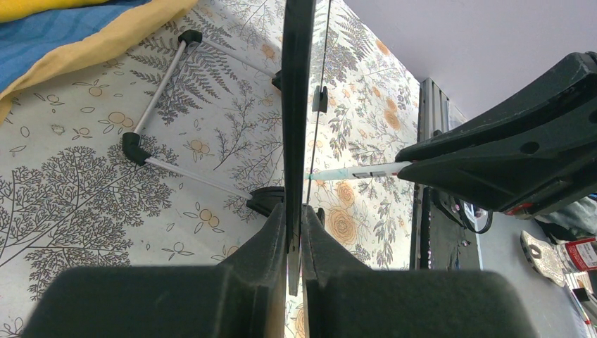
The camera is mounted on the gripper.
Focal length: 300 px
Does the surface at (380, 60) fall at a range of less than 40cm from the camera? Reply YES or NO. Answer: NO
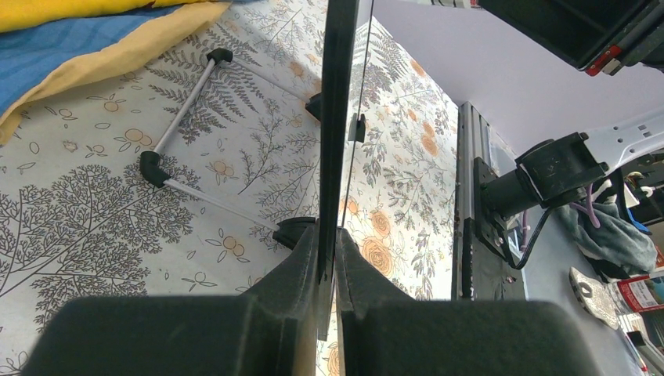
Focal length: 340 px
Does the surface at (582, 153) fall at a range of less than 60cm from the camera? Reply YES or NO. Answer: YES
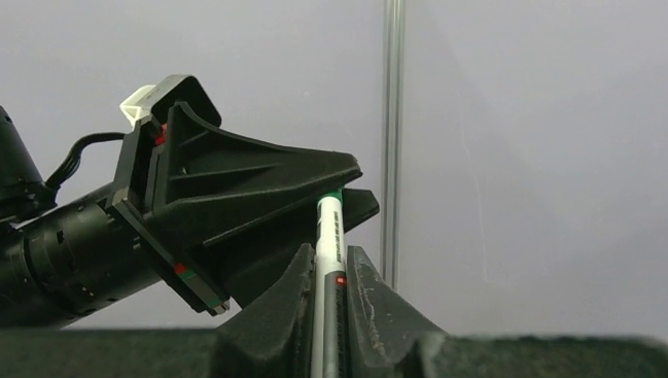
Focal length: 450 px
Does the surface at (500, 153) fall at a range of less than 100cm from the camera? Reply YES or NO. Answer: YES
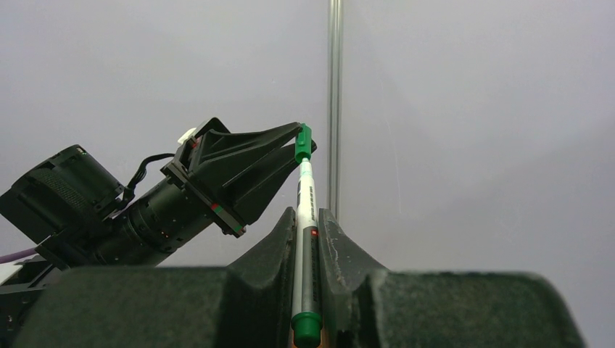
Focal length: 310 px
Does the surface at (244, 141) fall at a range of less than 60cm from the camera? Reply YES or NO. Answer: YES
